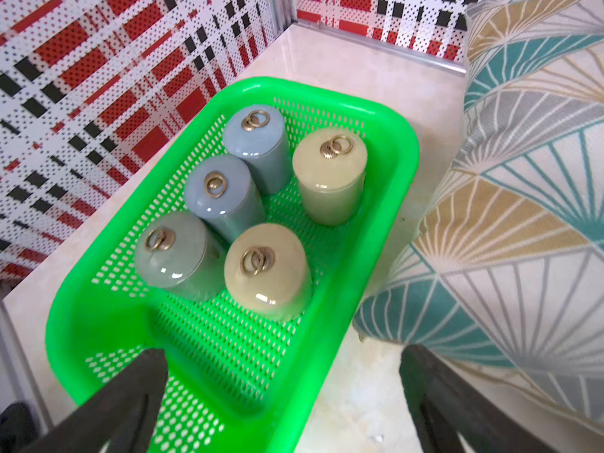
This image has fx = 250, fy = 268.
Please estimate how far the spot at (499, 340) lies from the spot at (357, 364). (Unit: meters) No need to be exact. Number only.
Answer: 0.14
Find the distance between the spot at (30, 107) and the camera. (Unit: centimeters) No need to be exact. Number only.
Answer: 31
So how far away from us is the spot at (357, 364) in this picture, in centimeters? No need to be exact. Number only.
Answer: 28
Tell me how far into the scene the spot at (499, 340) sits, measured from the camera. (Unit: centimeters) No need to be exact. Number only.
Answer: 17
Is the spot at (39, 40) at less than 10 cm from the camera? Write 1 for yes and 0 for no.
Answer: 0
